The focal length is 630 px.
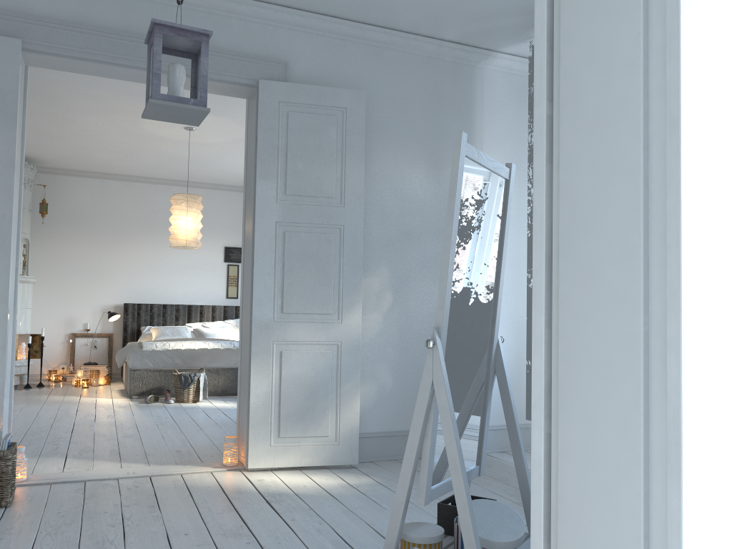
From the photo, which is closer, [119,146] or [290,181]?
[290,181]

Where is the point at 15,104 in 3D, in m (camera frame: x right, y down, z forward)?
(-1.83, -0.95, 3.31)

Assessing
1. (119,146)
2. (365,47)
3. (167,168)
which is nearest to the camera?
(365,47)

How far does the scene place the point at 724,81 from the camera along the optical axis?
3.36 feet

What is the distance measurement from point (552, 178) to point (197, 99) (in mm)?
1614

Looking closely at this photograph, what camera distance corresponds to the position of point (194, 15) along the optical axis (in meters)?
3.77

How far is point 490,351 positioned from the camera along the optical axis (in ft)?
7.53

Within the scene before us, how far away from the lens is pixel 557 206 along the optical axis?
50.8 inches

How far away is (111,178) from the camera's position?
875cm

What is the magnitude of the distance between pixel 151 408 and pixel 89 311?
3110 millimetres

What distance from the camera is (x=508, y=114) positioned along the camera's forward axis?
15.1 feet

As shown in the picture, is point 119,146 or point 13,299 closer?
point 13,299

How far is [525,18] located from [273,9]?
1566 mm

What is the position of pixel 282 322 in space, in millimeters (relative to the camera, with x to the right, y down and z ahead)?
(-504, 220, 3802)

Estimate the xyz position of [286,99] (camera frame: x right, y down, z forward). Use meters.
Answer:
(-0.49, -1.14, 3.87)

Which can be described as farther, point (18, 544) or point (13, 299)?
point (13, 299)

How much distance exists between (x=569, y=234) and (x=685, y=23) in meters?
0.41

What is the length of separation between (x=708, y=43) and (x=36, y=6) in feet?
11.6

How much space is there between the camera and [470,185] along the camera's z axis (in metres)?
2.02

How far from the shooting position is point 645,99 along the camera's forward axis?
1.08 metres

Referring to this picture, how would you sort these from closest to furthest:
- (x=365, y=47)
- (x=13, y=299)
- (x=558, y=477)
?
(x=558, y=477)
(x=13, y=299)
(x=365, y=47)

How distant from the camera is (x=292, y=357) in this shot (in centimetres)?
381

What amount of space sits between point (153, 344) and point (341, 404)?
3.73 metres
